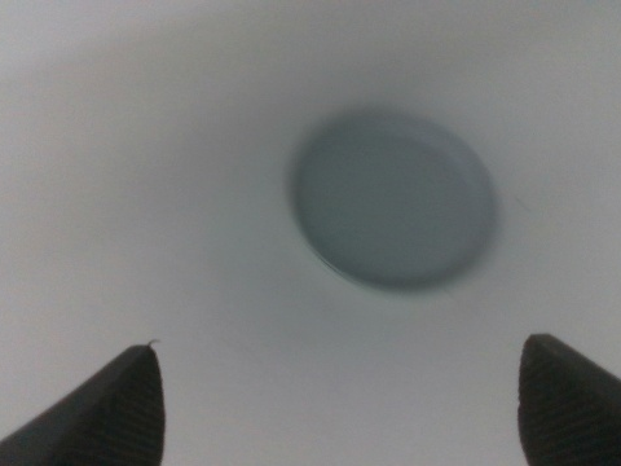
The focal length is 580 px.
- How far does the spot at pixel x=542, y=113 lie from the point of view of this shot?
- 0.590 meters
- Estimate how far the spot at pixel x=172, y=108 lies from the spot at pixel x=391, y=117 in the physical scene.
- 0.215 meters
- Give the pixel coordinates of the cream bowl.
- No cream bowl in this image
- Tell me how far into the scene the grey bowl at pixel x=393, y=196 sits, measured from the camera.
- 0.527 meters
